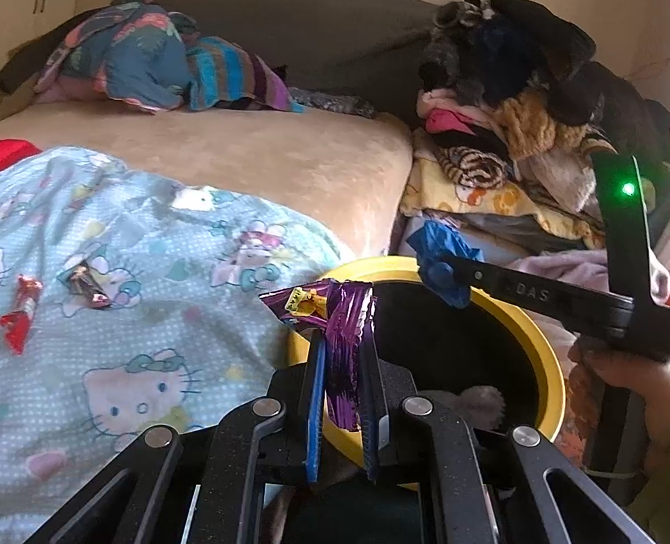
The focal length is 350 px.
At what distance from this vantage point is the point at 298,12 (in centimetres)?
131.0

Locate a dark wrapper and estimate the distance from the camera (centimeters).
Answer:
(85,283), 28.1 centimeters

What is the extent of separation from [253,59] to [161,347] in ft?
3.745

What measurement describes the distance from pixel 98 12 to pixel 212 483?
1.583 m

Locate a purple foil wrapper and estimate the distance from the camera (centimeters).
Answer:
(336, 317), 11.7 centimeters

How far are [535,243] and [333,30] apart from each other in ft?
4.099

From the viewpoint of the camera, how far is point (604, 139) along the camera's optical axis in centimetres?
72.1

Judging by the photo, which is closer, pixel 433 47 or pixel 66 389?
pixel 66 389

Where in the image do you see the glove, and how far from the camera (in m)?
[435, 247], 0.254 m

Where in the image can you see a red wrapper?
[19,314]

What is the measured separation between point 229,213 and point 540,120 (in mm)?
864

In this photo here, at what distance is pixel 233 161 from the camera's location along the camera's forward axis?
25.71 inches

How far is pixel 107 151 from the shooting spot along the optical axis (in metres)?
0.625

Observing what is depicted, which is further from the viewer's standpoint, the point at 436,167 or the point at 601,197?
the point at 436,167

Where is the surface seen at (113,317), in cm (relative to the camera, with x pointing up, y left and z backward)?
(-4.1, 19.4, -26.0)

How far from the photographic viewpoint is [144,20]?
0.780 m

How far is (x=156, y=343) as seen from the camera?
254 mm

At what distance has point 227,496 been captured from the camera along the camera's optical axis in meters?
0.050

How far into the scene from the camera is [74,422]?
0.592ft

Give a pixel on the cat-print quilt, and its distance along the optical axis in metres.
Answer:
(109, 351), 0.233 metres

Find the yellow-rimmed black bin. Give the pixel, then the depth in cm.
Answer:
(539, 344), 32.2 cm

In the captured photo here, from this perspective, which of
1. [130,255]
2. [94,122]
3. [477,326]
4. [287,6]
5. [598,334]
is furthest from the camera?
[287,6]

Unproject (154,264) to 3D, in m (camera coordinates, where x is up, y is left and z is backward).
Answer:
(0.007, 0.185, -0.323)
